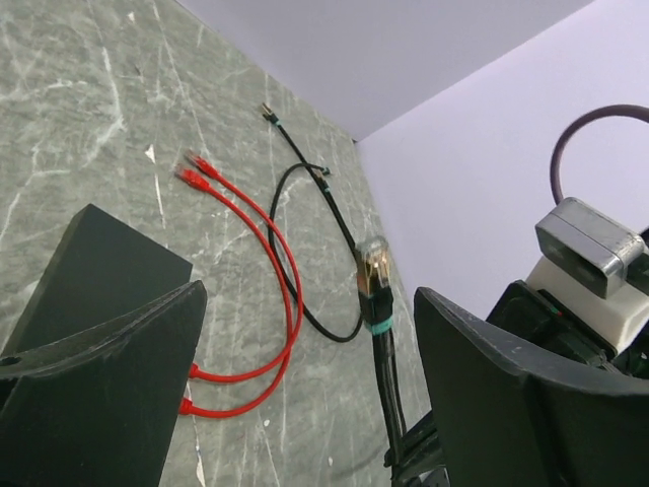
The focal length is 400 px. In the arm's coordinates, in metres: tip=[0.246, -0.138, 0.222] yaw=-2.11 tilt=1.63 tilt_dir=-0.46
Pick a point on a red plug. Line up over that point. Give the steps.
Red plug: at (204, 166)
Going straight down, the gripper lands at: (39, 419)
Offset right in the image ≈ 0.028 m
Offset up in the image ≈ 0.292 m
Image right, in the arm's axes = (cos(yaw), sin(yaw)) = (cos(-2.11), sin(-2.11)) = (-0.513, -0.858)
Image up, in the arm's axes = (-sin(yaw), cos(yaw)) = (0.858, -0.513)
Move = offset right * image right + offset up * image up = 0.028 * (-0.513, -0.858) + 0.292 * (0.858, -0.513) = (0.236, -0.174) m
Target = tip + move = (0.246, -0.138) + (0.236, -0.174) = (0.482, -0.312) m
Distance to move = sqrt(0.236^2 + (-0.174)^2) = 0.293 m
Lined up before moving (within 0.02 m)? 0.293 >= 0.02, so no
